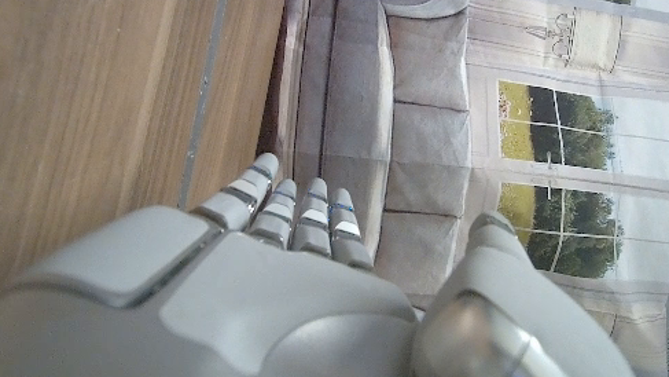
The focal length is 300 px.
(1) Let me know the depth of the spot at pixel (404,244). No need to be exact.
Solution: 579 millimetres
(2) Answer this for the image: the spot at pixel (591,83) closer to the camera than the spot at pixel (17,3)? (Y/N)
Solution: N
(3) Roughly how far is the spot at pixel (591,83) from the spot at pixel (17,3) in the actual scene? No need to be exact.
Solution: 826 millimetres
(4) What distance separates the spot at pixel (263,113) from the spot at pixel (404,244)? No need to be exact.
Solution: 341 millimetres
